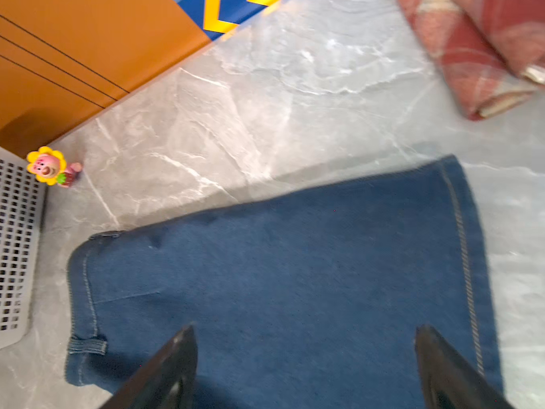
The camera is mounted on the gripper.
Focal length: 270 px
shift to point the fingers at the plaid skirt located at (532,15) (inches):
right: 6.2, then up: 4.0
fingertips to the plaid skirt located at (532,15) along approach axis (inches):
5.8
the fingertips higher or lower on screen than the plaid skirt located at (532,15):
lower
